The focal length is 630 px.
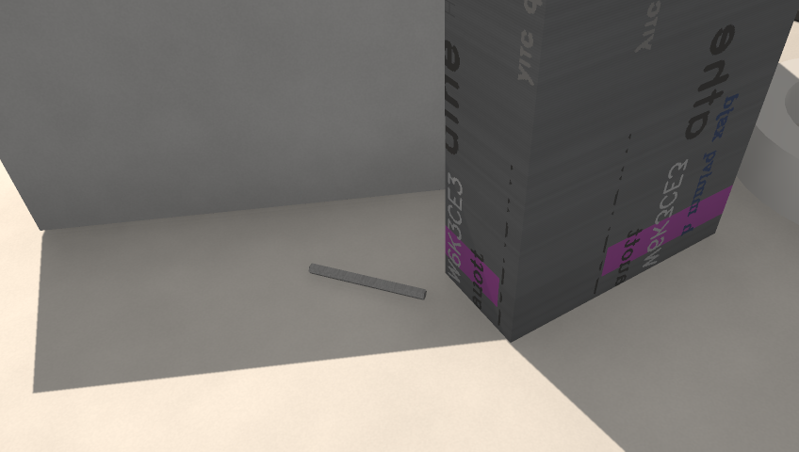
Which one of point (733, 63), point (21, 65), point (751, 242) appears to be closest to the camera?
point (733, 63)

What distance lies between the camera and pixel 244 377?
0.635 ft

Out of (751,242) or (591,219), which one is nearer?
(591,219)

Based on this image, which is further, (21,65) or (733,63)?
(21,65)

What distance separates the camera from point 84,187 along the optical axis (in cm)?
23.7

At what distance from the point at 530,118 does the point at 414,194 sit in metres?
0.115

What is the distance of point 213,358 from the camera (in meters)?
0.199

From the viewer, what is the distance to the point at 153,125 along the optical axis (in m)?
0.224

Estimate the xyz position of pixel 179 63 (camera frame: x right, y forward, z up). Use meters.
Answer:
(-0.073, 0.210, 0.054)

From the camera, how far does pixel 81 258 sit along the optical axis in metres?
0.238

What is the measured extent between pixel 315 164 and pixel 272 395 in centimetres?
9.1

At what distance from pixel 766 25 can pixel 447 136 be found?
0.299 feet

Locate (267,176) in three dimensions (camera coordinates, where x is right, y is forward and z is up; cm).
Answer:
(-5.1, 24.3, 1.9)

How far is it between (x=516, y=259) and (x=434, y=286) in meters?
0.049

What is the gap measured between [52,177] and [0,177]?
0.069m

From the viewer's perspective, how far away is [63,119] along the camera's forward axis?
0.716 feet

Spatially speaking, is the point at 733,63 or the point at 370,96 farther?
the point at 370,96

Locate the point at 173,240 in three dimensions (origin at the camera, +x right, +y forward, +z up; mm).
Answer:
(-86, 243, -6)

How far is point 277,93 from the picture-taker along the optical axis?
220 millimetres

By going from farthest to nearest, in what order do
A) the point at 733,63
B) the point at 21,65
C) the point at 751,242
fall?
1. the point at 751,242
2. the point at 21,65
3. the point at 733,63

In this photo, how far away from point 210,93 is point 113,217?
0.229ft

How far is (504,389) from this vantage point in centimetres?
18.6

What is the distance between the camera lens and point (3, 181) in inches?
10.96
